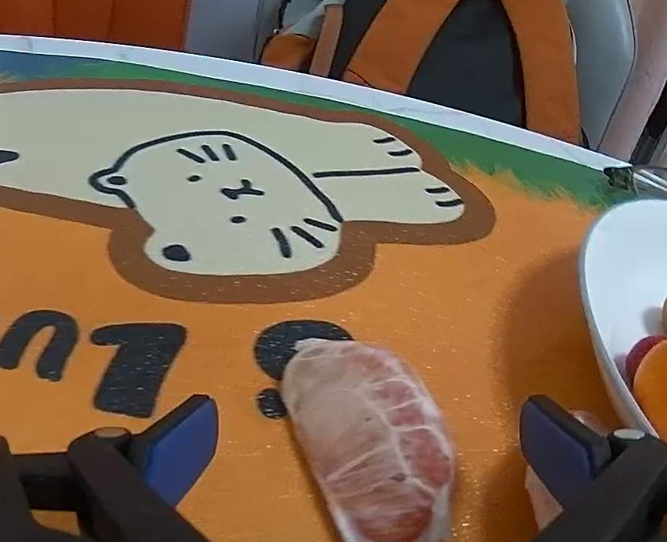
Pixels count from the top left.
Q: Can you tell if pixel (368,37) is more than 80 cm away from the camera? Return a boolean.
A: False
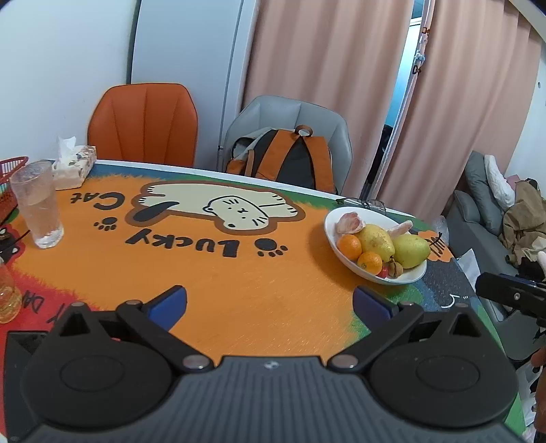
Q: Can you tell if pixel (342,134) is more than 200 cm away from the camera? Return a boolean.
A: False
